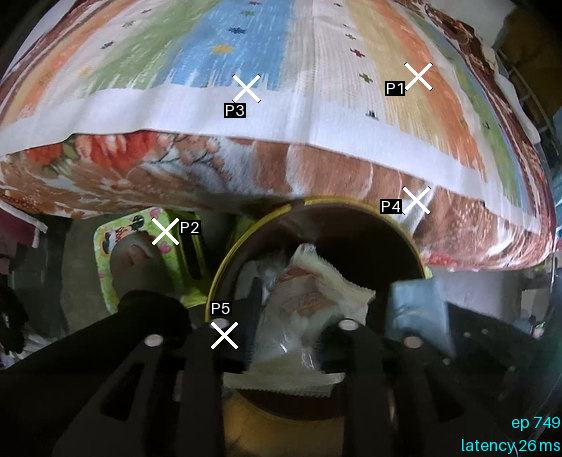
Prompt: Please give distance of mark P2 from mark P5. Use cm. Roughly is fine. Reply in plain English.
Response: Mark P5 lies at a distance from mark P2 of about 41 centimeters.

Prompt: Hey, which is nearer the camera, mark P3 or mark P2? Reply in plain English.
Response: Comparing mark P3 with mark P2, the nearer to the camera is mark P3.

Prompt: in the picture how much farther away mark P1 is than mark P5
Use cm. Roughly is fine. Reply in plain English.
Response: From the viewpoint, mark P1 is farther than mark P5 by approximately 14 centimeters.

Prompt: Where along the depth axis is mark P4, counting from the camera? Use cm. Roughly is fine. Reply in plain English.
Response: From where the picture was taken, mark P4 is about 20 centimeters away.

